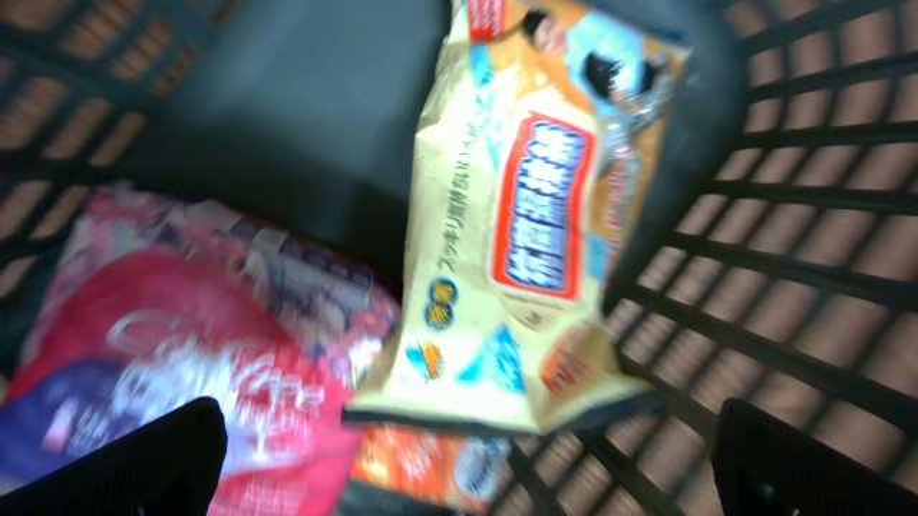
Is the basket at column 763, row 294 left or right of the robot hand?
Right.
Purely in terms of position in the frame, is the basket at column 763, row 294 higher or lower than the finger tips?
Higher.
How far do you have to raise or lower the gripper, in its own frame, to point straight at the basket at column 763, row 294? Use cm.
Down by 2.6 cm.
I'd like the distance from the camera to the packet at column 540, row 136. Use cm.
21.0 cm.
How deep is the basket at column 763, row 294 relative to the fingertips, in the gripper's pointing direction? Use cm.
9.6 cm.
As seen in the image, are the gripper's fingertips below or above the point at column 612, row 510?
Above.
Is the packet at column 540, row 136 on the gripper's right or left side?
Right.
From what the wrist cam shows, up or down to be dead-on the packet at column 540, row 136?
Up.
